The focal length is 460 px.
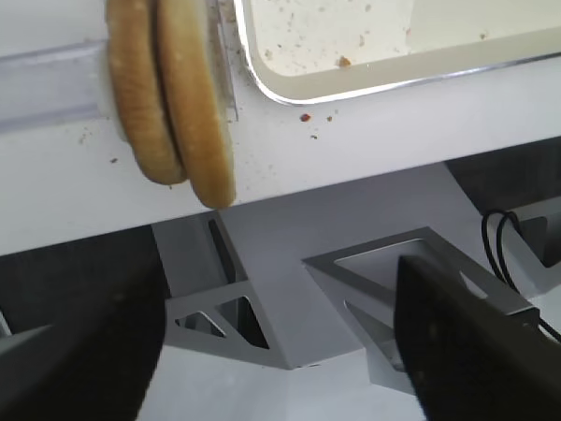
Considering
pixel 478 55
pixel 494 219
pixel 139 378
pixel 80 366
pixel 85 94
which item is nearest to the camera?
pixel 80 366

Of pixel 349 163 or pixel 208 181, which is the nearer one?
pixel 208 181

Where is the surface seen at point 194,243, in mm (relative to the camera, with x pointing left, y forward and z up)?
(137, 735, -53)

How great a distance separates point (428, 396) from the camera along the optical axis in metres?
0.102

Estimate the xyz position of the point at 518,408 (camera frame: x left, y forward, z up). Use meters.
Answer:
(-0.033, 0.065, -0.027)

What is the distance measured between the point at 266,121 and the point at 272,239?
12.65 inches

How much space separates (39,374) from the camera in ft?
0.224

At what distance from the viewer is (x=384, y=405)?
1.605 feet

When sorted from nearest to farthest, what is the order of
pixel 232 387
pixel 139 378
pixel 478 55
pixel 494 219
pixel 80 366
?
pixel 80 366, pixel 139 378, pixel 478 55, pixel 232 387, pixel 494 219

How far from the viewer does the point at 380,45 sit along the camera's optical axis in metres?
0.244

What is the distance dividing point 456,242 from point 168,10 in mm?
456

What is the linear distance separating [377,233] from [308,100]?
1.151 feet

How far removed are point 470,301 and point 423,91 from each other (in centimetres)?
19.7

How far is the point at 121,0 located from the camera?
0.140 m

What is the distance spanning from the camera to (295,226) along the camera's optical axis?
574 millimetres

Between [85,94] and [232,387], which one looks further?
[232,387]

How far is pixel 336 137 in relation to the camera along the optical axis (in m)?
0.266

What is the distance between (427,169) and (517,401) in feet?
1.959

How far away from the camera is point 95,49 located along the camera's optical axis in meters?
0.215

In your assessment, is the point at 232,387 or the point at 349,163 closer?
the point at 349,163

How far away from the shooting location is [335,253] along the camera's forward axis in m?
0.528

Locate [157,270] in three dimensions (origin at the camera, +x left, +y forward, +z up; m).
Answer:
(0.030, 0.113, -0.015)

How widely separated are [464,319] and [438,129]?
21.3 centimetres
